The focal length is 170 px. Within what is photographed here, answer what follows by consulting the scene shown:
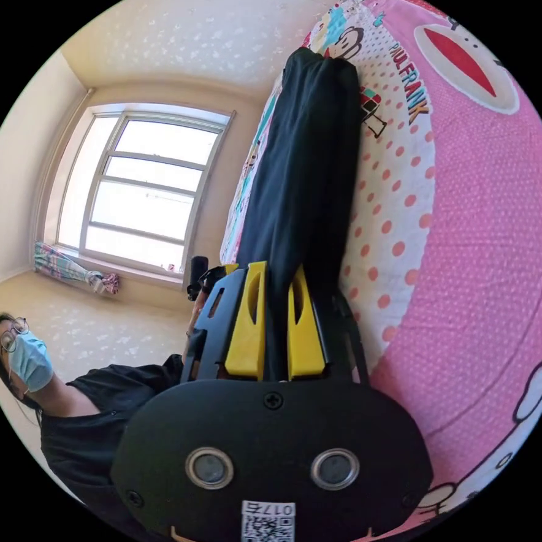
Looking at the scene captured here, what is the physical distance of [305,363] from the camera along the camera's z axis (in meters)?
0.061

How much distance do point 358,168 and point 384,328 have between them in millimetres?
127

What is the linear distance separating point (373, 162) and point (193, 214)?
5.438 feet

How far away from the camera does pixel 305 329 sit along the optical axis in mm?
74

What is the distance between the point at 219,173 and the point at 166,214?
68.5 cm

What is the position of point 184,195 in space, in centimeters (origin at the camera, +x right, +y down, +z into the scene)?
(-86.5, -74.7, 150.2)

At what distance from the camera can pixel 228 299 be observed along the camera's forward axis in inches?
3.51

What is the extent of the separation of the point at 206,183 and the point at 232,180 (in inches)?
9.89

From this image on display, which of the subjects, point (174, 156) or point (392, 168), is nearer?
point (392, 168)

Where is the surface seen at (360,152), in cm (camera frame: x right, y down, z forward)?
(8.0, -10.4, 11.9)

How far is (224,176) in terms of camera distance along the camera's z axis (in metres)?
1.426

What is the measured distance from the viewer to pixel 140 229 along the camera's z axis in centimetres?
145.4

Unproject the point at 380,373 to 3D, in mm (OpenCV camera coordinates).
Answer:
(53, 50, 66)

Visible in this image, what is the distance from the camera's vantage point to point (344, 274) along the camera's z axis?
0.114m

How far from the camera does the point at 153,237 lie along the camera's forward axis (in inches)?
58.81

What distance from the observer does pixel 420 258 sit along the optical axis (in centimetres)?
6.3

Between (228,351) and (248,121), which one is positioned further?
(248,121)

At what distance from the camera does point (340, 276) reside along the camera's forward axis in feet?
0.387

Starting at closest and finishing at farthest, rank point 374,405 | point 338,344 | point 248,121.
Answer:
point 374,405, point 338,344, point 248,121

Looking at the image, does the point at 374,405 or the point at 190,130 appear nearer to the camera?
the point at 374,405

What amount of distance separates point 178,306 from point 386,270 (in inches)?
72.68

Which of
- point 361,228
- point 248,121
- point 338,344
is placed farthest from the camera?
point 248,121

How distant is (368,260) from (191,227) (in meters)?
1.652
